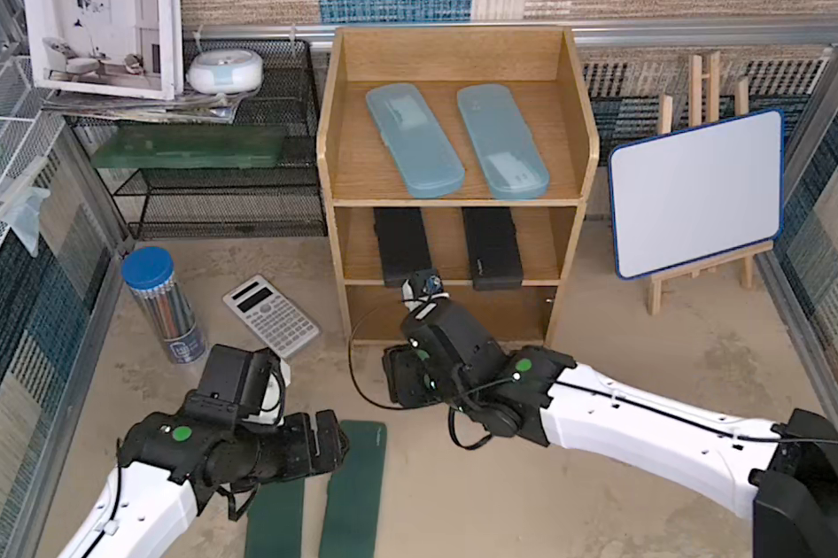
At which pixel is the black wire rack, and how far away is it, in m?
(151, 201), 1.183 m
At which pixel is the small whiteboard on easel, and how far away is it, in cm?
(680, 198), 100.5 cm
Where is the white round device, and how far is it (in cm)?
(218, 70), 88.5 cm
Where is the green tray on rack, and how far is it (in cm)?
(130, 144), 100.9 cm
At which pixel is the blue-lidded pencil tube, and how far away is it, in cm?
(149, 272), 90.9 cm
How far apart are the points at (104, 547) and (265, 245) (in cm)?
80.3
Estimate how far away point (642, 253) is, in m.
1.035
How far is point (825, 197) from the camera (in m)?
1.092
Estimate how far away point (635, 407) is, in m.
0.546
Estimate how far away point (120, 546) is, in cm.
47.7
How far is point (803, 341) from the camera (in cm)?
110.7
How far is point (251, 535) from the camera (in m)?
0.860
